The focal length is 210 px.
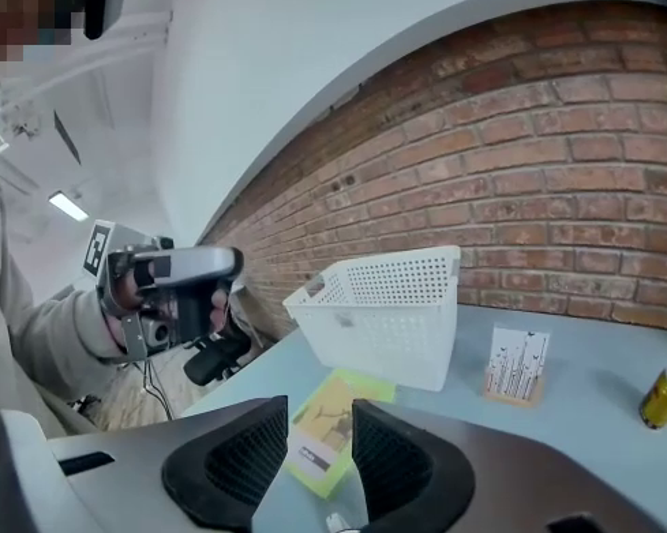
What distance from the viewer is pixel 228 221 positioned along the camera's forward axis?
5.226 feet

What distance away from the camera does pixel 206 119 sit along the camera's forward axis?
86.0 cm

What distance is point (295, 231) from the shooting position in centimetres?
101.3

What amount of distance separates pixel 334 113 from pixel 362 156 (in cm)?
16.8

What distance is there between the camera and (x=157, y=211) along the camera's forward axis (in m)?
3.263

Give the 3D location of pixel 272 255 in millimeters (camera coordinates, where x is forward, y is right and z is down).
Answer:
(1311, -398, -77)

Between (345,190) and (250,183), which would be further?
(250,183)

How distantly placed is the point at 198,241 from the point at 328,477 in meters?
2.832

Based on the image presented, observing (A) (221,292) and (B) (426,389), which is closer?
(A) (221,292)

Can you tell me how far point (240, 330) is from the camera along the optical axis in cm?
151.7

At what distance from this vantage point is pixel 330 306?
371 millimetres

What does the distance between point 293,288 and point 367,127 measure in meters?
0.973

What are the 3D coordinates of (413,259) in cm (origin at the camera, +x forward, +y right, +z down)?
(50.1, 20.0, -2.0)

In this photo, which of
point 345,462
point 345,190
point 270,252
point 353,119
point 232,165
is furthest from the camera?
point 270,252

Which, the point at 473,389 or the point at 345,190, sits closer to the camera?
the point at 473,389

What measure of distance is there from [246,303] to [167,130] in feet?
6.580

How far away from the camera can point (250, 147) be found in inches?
28.78

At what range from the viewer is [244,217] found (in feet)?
4.421

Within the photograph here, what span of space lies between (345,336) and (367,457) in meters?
0.317

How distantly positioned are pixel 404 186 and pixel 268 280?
1.238m

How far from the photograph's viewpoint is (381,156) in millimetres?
570

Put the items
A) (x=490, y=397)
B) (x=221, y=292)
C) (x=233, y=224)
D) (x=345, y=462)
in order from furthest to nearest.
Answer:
(x=233, y=224), (x=490, y=397), (x=345, y=462), (x=221, y=292)

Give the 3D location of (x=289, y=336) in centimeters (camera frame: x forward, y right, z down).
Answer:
(72.9, -16.4, 26.0)
